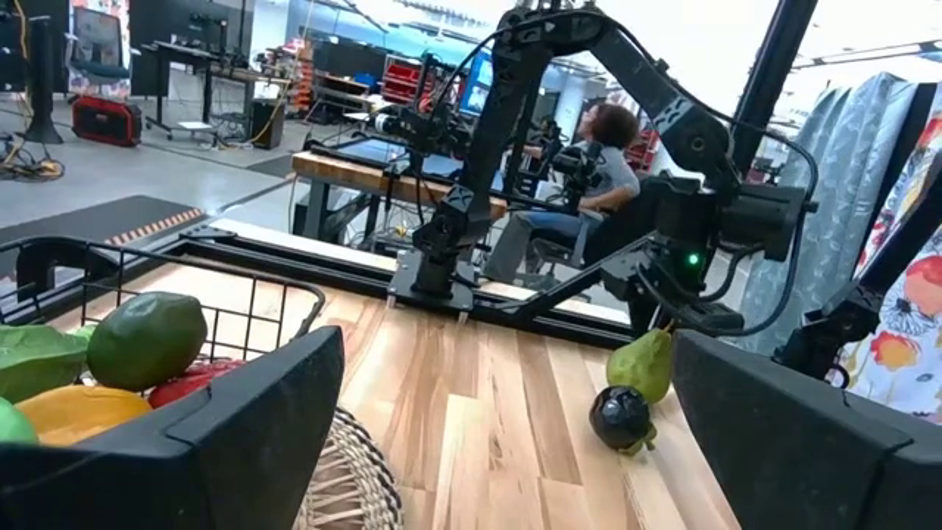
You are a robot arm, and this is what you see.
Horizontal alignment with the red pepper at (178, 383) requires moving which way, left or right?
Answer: Easy: left.
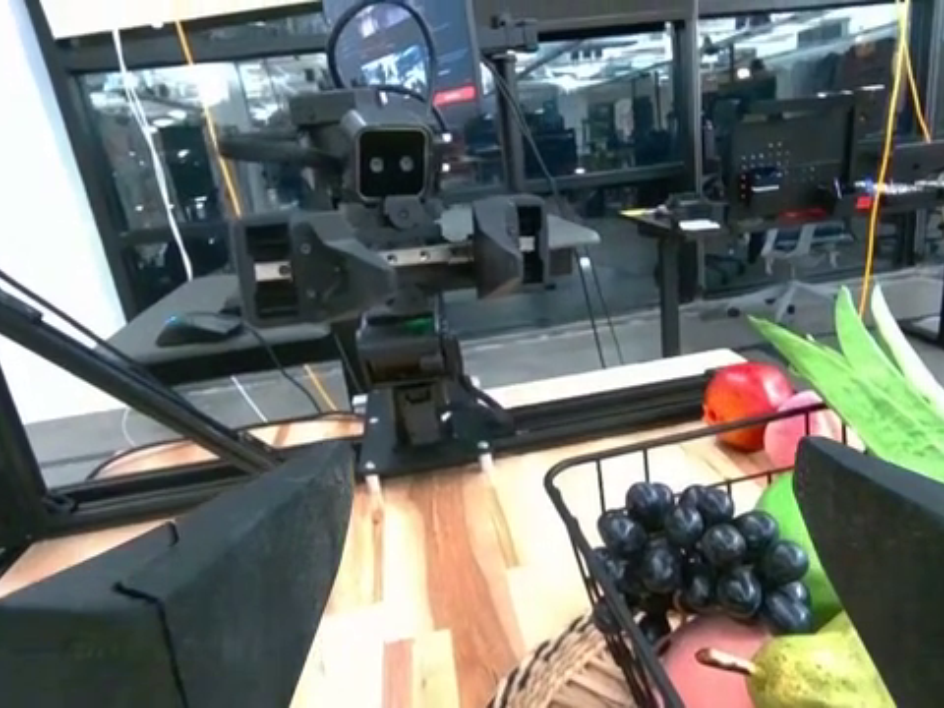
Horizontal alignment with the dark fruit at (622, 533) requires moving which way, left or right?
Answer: Easy: right.
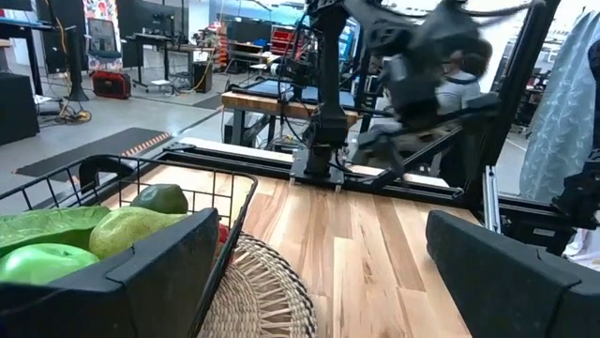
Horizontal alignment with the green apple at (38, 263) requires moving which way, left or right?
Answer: Easy: left.
